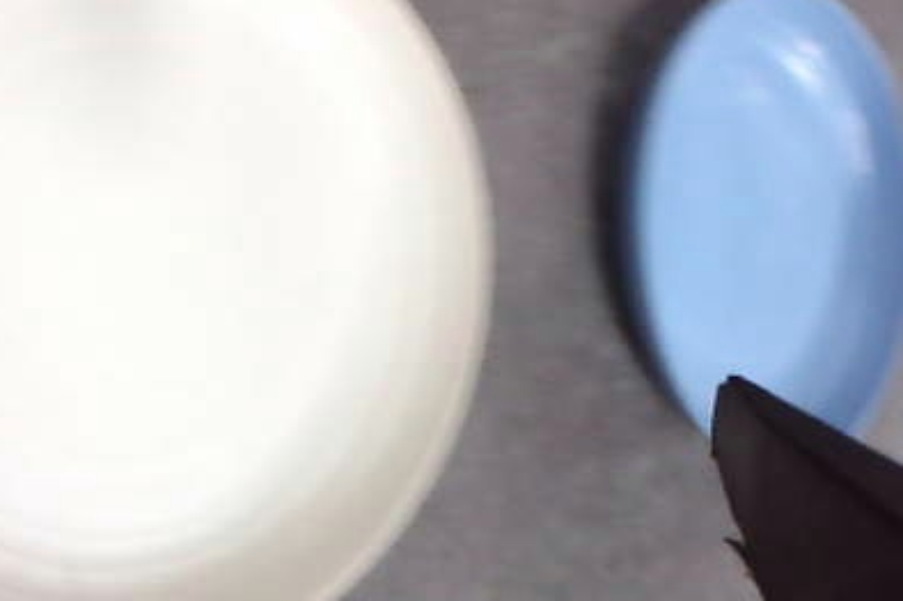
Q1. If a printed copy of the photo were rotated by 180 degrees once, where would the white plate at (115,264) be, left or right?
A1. right

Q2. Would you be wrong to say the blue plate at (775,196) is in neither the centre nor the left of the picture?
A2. no

